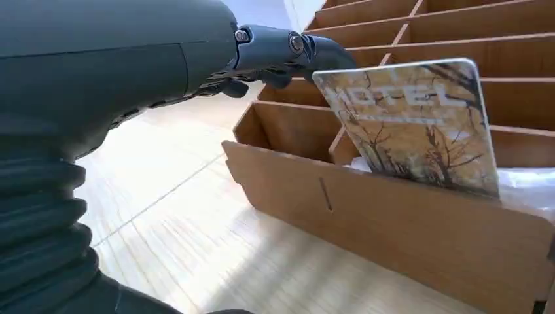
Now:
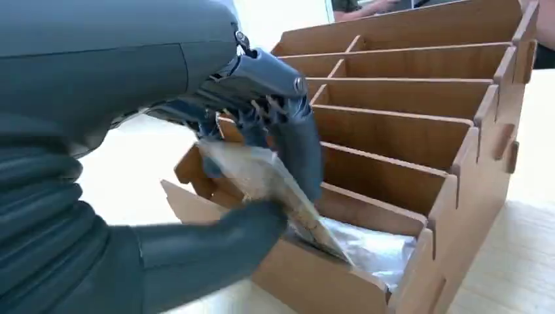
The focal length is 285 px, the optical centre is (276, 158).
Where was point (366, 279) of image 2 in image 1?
[527, 211]
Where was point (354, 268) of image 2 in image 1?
[507, 203]
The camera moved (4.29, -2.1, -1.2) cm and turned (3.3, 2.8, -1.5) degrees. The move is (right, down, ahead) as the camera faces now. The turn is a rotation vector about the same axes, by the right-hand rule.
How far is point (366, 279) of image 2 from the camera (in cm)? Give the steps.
Same point in image 1: (527, 211)
Lens distortion: small
Without the rotation = (527, 211) rotated by (-3.3, -2.8, 1.5) degrees = (505, 232)
Disparity in x = 505 − 366 = 139 px
Pixels from centre = 505 − 276 = 229 px
Depth = (focal length × move right − pixels from centre × move ahead) ÷ disparity = (285 × 4.29 − 229 × (-1.2)) ÷ 139 = (1222.65 − (-274.8)) ÷ 139 = 1497.45 ÷ 139 = 10.8 cm
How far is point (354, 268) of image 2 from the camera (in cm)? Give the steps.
Same point in image 1: (507, 203)
Lens distortion: small
Without the rotation = (507, 203) rotated by (-3.3, -2.8, 1.5) degrees = (486, 224)
Disparity in x = 486 − 354 = 132 px
Pixels from centre = 486 − 276 = 210 px
Depth = (focal length × move right − pixels from centre × move ahead) ÷ disparity = (285 × 4.29 − 210 × (-1.2)) ÷ 132 = (1222.65 − (-252)) ÷ 132 = 1474.65 ÷ 132 = 11.2 cm
